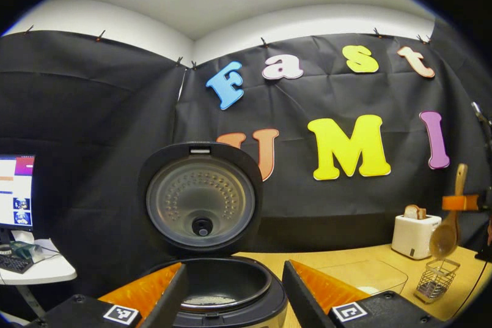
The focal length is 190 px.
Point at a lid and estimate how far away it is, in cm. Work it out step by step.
Position in the image: (198, 180)
Edges: (140, 200), (261, 197)
Size in the image = √((261 − 140)² + (200 − 197)²) = 121 px
True size ≈ 20.5 cm
Depth = focal length × true size ÷ size in the image = 190 × 20.5 ÷ 121 = 32.2 cm
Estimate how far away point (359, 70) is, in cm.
62.8
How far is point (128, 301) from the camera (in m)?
0.076
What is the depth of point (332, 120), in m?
0.710
